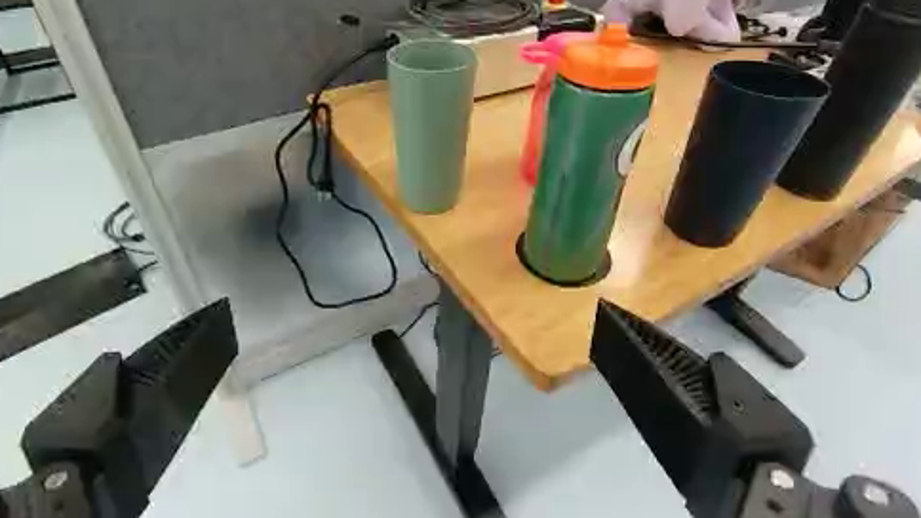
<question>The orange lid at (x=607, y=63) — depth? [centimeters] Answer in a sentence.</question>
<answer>Measured from the camera, the orange lid at (x=607, y=63) is 30.4 centimeters away.</answer>
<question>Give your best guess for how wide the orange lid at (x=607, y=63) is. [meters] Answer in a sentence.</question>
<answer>From the image, the width of the orange lid at (x=607, y=63) is estimated at 0.063 meters.</answer>
